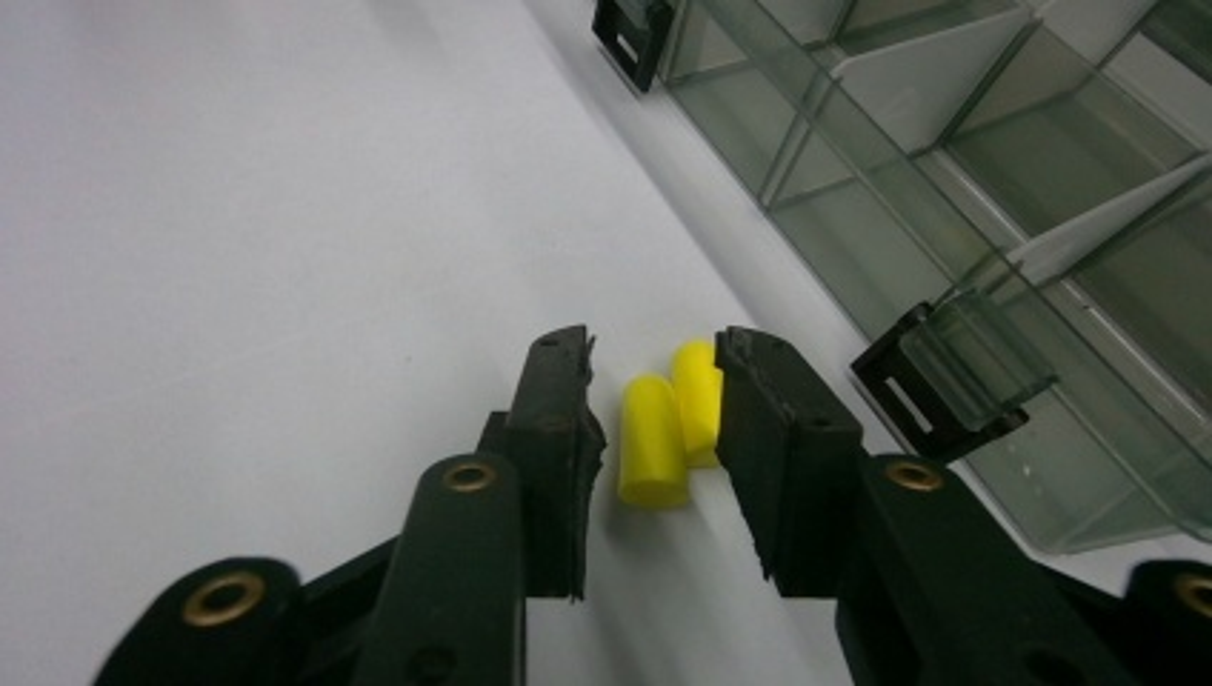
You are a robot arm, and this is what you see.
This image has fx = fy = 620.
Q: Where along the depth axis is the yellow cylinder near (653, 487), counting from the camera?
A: Somewhere near 108mm.
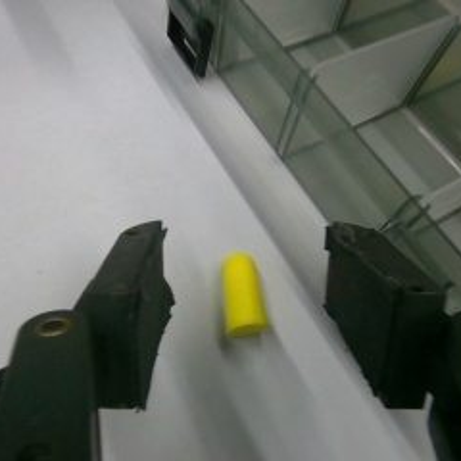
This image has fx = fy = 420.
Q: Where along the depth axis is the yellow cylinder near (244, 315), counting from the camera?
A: Somewhere near 117mm.
